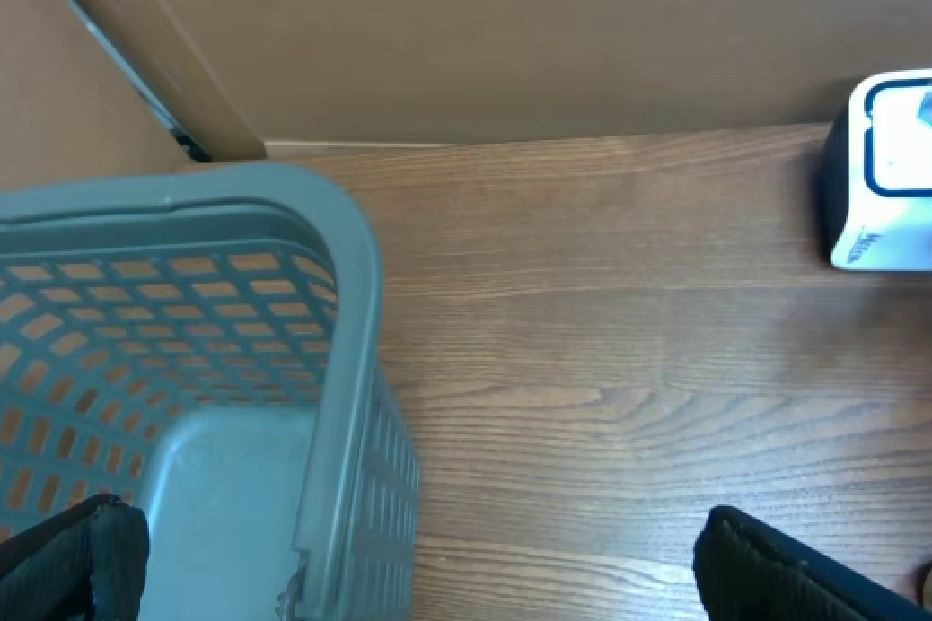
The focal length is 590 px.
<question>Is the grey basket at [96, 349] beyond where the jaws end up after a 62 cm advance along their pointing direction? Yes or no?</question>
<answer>No</answer>
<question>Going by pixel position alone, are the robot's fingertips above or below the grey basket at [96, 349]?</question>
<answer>Below</answer>
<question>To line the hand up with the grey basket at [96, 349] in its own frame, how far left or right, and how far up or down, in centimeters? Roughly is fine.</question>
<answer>22 cm to the left and 12 cm down</answer>
